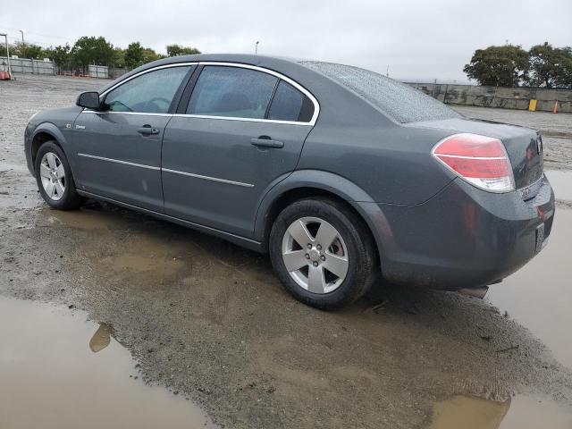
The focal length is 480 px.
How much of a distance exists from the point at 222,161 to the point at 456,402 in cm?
216

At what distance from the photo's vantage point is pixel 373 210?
2850 mm

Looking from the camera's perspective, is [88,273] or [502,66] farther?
[502,66]

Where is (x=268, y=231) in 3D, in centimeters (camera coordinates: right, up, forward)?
(-13, -13, 345)

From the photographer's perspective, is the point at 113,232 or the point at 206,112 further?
the point at 113,232

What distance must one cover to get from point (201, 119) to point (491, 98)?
138ft

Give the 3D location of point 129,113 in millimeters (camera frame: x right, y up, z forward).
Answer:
(-1379, 884, 4211)

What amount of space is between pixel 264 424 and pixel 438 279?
4.25ft

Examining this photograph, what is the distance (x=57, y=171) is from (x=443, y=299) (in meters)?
3.96

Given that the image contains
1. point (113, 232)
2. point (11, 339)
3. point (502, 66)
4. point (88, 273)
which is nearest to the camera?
point (11, 339)

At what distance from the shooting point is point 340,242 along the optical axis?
306cm

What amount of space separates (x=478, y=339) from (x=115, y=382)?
7.14 ft

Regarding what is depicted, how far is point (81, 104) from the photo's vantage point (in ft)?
14.5

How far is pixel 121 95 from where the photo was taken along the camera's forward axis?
4383 mm

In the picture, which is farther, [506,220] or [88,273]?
[88,273]

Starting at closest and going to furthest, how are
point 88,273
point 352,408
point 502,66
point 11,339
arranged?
point 352,408 → point 11,339 → point 88,273 → point 502,66

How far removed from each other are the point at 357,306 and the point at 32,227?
3148 mm

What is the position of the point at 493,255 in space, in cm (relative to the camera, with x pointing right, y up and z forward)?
(113, -22, 261)

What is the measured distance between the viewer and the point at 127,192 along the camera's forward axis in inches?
168

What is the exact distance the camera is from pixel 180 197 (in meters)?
3.85

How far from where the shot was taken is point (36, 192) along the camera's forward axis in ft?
18.8

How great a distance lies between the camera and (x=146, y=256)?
3.98 meters

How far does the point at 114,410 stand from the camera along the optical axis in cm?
221
